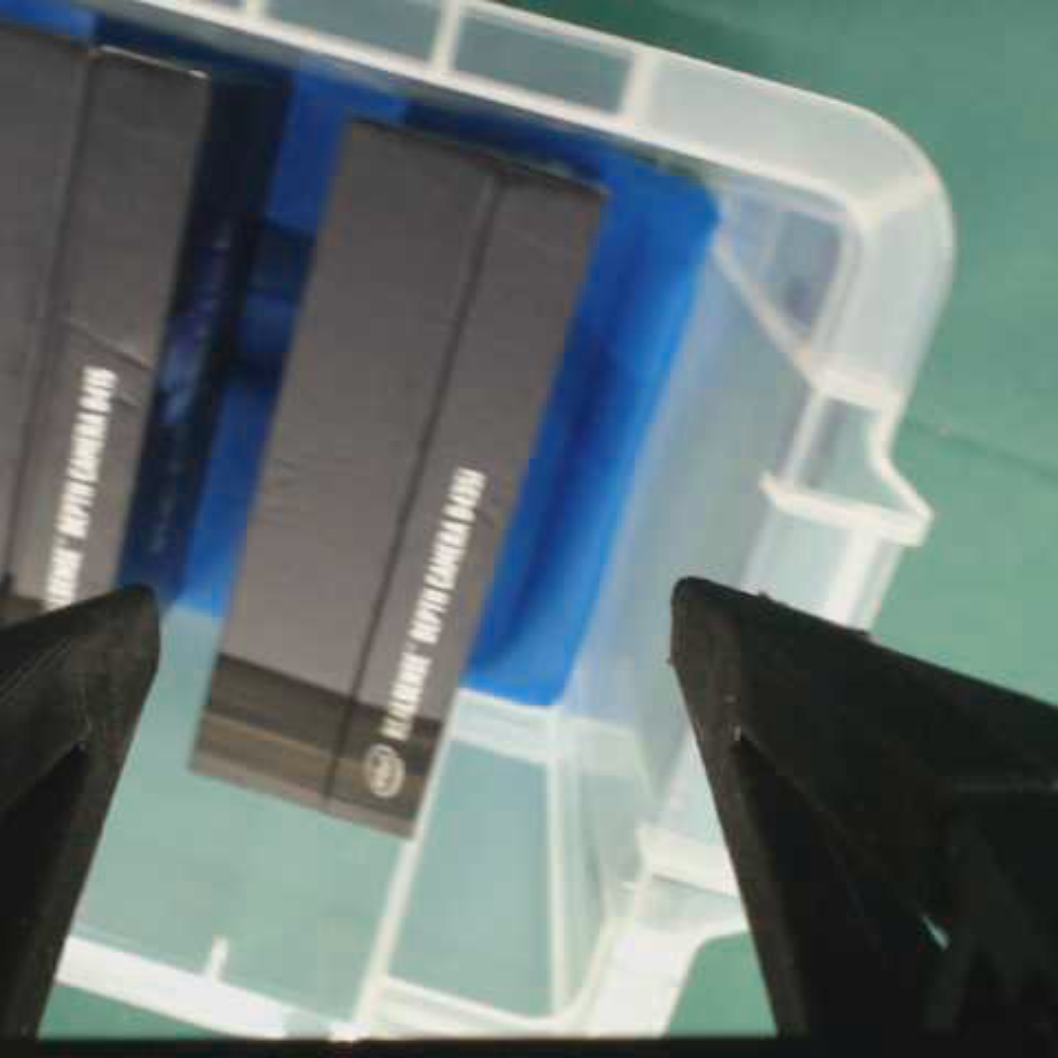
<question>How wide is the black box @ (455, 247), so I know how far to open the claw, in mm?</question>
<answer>51</answer>
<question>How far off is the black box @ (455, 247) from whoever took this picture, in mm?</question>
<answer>276</answer>
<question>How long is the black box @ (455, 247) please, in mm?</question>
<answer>141</answer>
